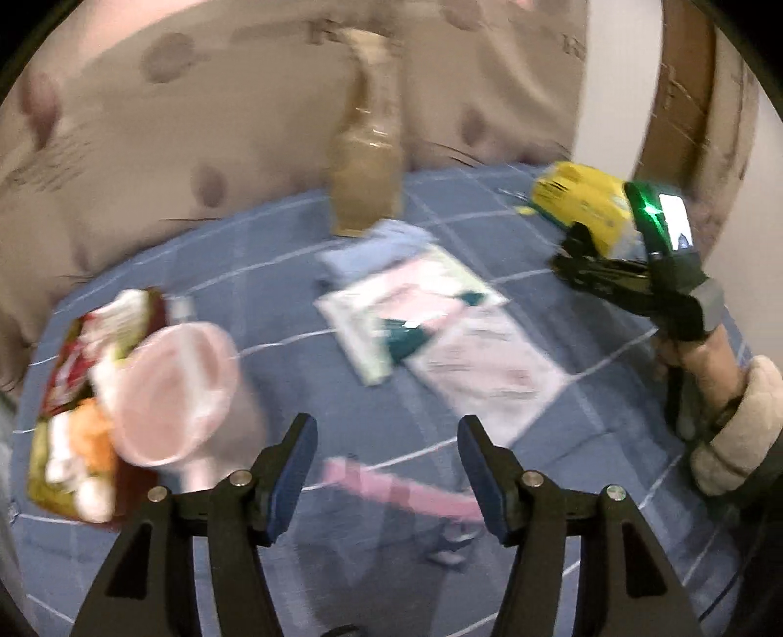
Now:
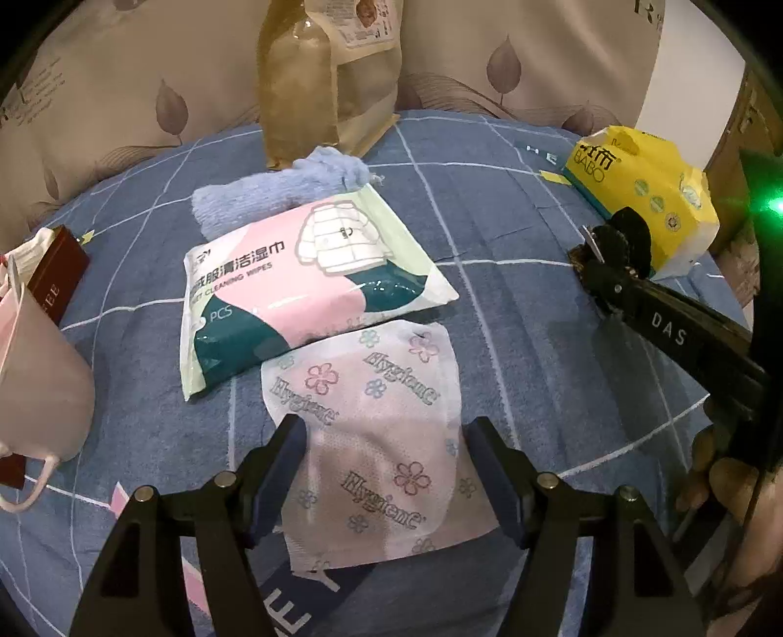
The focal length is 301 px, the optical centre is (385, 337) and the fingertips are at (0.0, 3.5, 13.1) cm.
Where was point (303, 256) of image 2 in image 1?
[425, 289]
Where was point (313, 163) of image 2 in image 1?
[396, 233]
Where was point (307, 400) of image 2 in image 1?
[452, 365]
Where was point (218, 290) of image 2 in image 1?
[381, 314]
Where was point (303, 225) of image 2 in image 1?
[418, 272]
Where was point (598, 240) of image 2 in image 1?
[564, 247]
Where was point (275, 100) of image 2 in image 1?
[347, 187]
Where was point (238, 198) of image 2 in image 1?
[365, 259]
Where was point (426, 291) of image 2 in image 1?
[490, 300]
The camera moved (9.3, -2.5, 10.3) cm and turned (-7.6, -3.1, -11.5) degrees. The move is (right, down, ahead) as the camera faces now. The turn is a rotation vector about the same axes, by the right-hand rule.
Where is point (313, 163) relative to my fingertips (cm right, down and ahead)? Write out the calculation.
Match in image 1: (396, 233)
Lens distortion: too large to triangulate
Estimated depth ≈ 16.3 cm
Right of the camera ≈ -4.6 cm
Down from the camera ≈ -11.0 cm
From the fingertips = (right, down, depth) − fingertips = (-4.6, -11.0, 16.3) − (0.0, 3.5, 13.1) = (-4.6, -14.5, 3.2) cm
Between the fingers? no
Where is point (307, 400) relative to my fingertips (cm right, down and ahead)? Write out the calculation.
Match in image 1: (452, 365)
Lens distortion: small
Without the rotation = (452, 365) rotated by (7.6, 3.1, 11.5) degrees = (466, 340)
Shift in x = 466 − 307 = 159 px
Pixels from centre = 466 − 385 = 81 px
Depth = (focal length × move right − pixels from centre × move ahead) / shift = (301 × 9.3 − 81 × 10.3) / 159 = (2799.3 − 834.3) / 159 = 1965 / 159 = 12.4 cm
Right of the camera ≈ -3.4 cm
Down from the camera ≈ 2.7 cm
From the fingertips = (right, down, depth) − fingertips = (-3.4, 2.7, 12.4) − (0.0, 3.5, 13.1) = (-3.4, -0.8, -0.7) cm
Between the fingers? maybe
